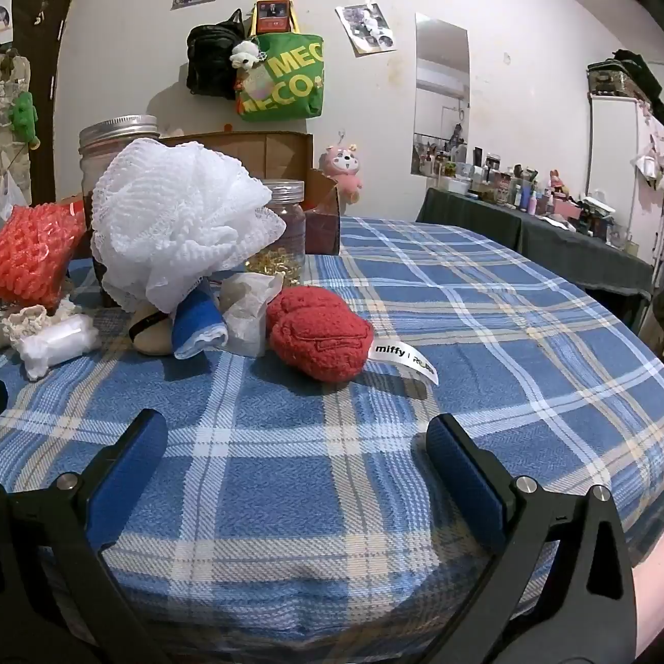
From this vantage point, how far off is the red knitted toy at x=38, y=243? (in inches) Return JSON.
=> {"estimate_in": 5.0}
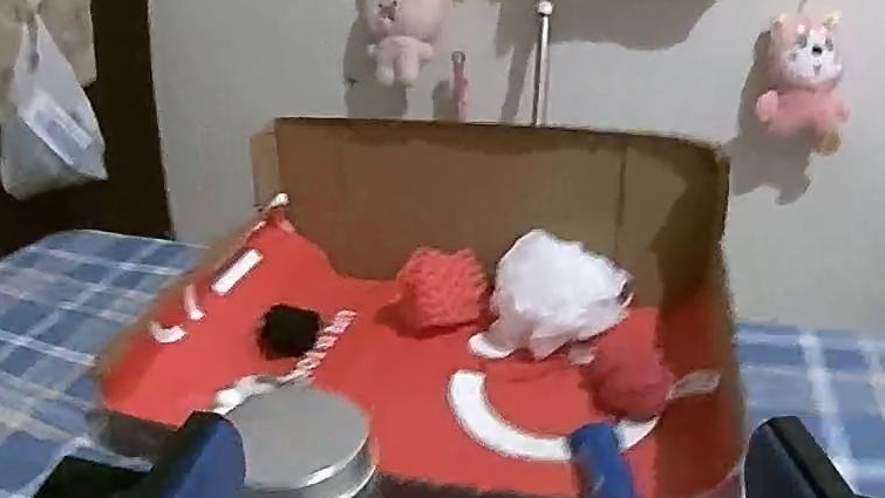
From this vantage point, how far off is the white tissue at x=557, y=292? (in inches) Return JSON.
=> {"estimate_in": 19.1}
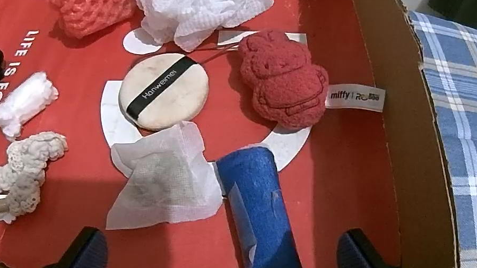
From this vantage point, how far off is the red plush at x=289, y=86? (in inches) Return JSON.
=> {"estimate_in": 6.7}
